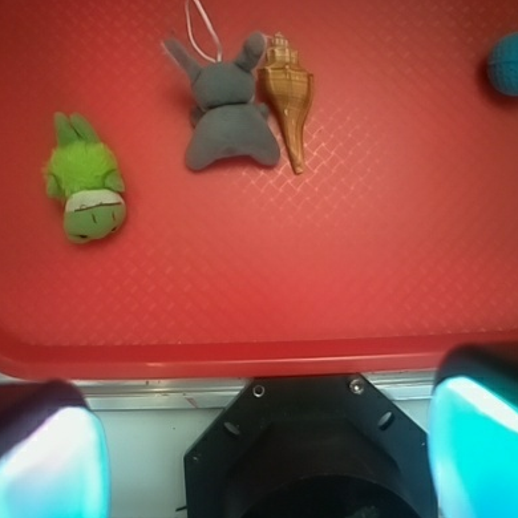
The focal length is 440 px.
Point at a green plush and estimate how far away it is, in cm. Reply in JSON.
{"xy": [85, 182], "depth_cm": 25.4}
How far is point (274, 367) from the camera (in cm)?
26.5
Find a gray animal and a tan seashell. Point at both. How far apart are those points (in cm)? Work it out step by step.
Gray animal: pixel (223, 109), depth: about 25.5 cm
Tan seashell: pixel (288, 104), depth: about 26.9 cm
Offset across the image: about 3.9 cm
Depth offset = 26.9 - 25.5 = 1.4 cm
Straight-line distance = sqrt(offset across the image^2 + depth offset^2) = sqrt(3.9^2 + 1.4^2) = 4.1 cm
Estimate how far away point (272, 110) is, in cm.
28.1
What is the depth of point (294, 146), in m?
0.282
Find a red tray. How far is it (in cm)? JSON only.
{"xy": [264, 296], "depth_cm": 28.1}
